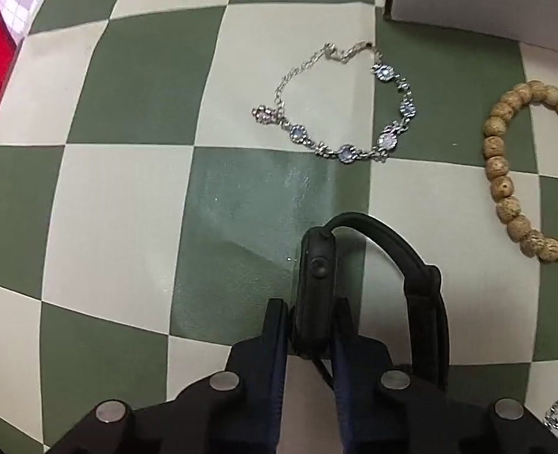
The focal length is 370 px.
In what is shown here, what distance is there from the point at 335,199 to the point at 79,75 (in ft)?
0.515

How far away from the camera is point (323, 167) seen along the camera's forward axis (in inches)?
5.79

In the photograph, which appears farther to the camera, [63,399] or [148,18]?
[148,18]

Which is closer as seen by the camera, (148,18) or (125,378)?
(125,378)

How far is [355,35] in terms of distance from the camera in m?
0.154

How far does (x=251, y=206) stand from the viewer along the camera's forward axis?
0.149 m

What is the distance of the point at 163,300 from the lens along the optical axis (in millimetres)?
148

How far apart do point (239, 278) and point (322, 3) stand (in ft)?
0.448

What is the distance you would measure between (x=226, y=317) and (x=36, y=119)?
0.157 meters

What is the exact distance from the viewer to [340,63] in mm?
153

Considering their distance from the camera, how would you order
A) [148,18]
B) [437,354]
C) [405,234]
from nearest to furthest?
[437,354], [405,234], [148,18]

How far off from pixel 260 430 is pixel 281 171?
0.104 m

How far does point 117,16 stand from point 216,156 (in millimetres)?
118

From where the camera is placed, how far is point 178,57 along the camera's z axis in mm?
166

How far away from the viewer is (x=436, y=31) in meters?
0.149

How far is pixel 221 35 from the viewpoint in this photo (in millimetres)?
164

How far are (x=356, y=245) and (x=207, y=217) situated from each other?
61 mm

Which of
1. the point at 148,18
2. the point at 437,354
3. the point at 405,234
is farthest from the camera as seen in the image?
the point at 148,18

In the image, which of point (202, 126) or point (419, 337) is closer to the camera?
point (419, 337)

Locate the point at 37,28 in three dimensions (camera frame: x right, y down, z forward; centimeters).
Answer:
(-17.1, -13.4, 19.0)

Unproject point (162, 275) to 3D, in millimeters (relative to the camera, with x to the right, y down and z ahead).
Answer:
(-49, 20, 150)

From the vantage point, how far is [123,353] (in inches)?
5.81

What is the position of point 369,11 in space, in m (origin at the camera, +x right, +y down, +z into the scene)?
(0.043, -0.105, 0.155)
